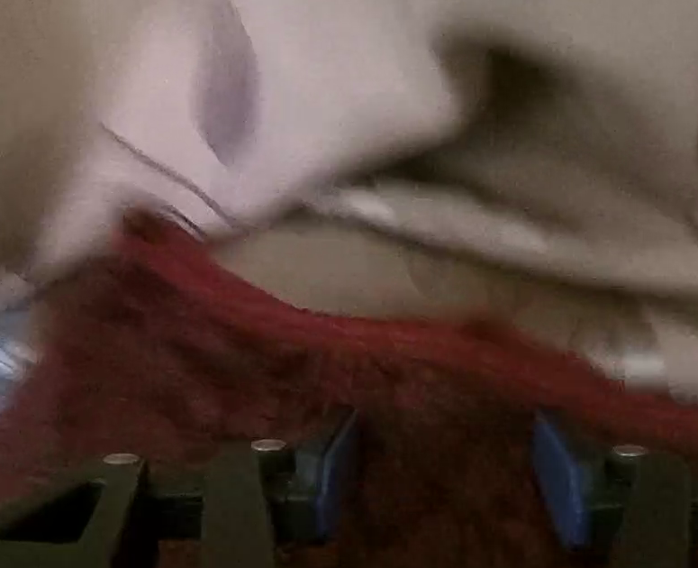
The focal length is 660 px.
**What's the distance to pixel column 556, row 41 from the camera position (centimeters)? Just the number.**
17.0

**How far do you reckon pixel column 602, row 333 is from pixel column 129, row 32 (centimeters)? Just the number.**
29.4

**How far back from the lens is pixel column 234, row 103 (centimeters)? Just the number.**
31.3

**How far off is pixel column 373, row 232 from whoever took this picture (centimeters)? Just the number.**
29.3

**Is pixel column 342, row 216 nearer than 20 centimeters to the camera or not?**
No.

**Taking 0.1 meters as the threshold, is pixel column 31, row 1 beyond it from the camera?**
Yes.

